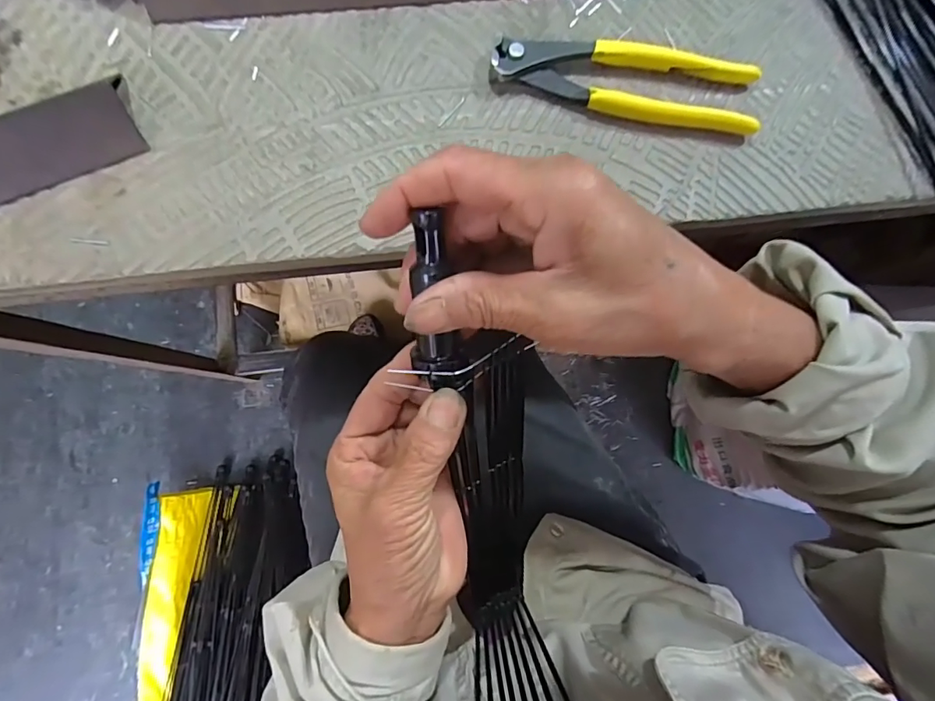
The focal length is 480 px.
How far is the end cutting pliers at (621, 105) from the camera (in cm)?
29.5
